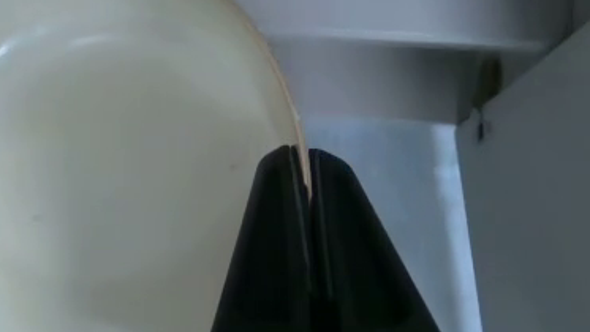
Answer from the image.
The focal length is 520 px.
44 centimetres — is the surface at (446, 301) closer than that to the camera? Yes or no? No
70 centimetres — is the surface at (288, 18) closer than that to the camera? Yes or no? Yes
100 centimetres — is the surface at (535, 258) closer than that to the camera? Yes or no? Yes
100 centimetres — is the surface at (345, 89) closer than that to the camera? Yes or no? Yes
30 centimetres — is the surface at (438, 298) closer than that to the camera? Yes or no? No
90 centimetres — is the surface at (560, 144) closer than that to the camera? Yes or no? Yes
